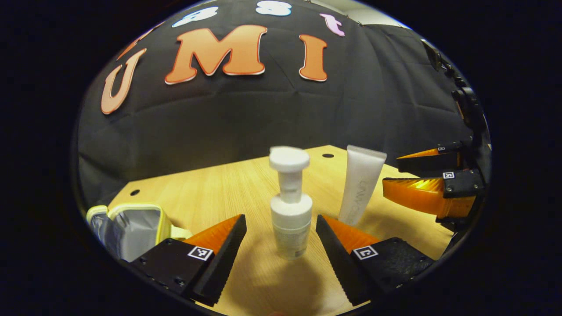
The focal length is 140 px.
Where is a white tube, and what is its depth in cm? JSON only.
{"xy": [361, 184], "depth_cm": 18.1}
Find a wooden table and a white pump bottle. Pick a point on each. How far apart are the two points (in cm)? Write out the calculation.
Wooden table: at (210, 193), depth ≈ 38.6 cm
White pump bottle: at (290, 206), depth ≈ 12.3 cm
Difference across the image ≈ 23.4 cm
Depth difference = 38.6 - 12.3 = 26.3 cm
Straight-line distance = √(difference across the image² + depth difference²) = √(23.4² + 26.3²) = 35.2 cm
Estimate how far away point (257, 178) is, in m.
0.461
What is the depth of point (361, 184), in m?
0.181
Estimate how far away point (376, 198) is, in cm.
30.3
